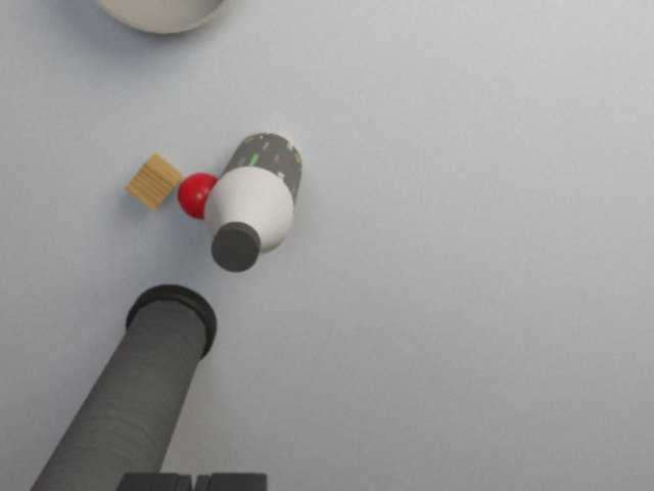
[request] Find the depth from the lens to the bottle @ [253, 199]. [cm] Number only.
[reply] 40.4
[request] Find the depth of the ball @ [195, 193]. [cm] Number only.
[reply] 52.1
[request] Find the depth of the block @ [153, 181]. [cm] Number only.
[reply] 52.7
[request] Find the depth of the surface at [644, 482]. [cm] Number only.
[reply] 69.9
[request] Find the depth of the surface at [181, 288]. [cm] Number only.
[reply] 60.1
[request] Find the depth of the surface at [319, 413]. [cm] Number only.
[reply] 67.0
